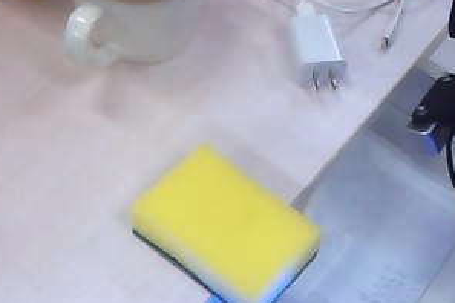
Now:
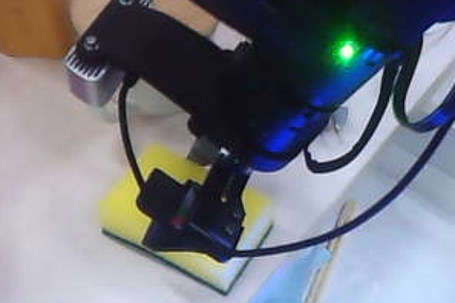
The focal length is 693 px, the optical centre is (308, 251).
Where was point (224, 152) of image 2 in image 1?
moved
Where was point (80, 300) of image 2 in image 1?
[60, 259]
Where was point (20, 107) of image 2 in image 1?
out of view
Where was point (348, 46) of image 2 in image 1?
moved
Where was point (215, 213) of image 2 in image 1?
moved
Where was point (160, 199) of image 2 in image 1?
moved
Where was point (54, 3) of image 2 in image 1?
out of view
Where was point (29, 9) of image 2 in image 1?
out of view
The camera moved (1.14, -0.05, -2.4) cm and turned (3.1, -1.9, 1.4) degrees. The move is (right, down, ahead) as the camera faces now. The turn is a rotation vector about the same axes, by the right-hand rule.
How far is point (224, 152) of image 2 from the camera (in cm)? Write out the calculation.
Match in image 1: it moved, so can't triangulate
Depth ≈ 39.2 cm
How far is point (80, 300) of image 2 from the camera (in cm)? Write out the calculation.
Match in image 1: (60, 259)
Lens distortion: small
With the camera's turn undone = (60, 259) rotated by (-3.1, 1.9, -1.4) degrees = (86, 302)
Disparity in x = 86 - 80 = 6 px, too small to triangulate
Depth ≈ 46.6 cm
